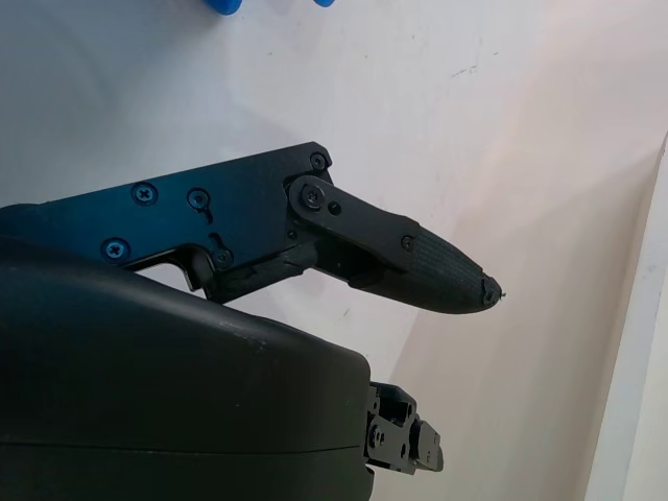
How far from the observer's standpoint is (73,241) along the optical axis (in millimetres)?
64

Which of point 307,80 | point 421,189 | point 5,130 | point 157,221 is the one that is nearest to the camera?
point 157,221

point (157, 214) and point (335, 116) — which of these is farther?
point (335, 116)

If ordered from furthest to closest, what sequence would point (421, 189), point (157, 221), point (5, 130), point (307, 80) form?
point (421, 189) → point (307, 80) → point (5, 130) → point (157, 221)

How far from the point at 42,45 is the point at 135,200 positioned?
5.92 inches

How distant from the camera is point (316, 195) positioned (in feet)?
0.290

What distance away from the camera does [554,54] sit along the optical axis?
75.7 cm

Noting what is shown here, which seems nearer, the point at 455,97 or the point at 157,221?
the point at 157,221

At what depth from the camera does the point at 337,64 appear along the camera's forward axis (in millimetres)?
319

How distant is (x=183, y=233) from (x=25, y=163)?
0.482 feet

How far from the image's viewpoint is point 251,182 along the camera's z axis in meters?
0.082

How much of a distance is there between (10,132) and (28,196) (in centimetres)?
2.6

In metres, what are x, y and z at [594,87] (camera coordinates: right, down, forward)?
(0.447, -0.292, 0.721)

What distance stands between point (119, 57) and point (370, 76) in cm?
22.0

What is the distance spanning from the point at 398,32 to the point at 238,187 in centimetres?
36.3

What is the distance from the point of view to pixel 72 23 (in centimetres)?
17.4

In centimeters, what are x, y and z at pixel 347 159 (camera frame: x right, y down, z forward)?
(0.4, -8.0, 35.5)

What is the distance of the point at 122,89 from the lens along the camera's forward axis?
0.195m

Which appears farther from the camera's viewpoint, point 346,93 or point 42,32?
point 346,93

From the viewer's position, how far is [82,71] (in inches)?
7.10

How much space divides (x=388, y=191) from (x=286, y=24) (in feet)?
0.646

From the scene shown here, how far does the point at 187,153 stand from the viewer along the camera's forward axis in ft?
0.753

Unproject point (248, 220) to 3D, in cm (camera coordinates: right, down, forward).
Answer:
(-1.8, -0.6, 8.0)
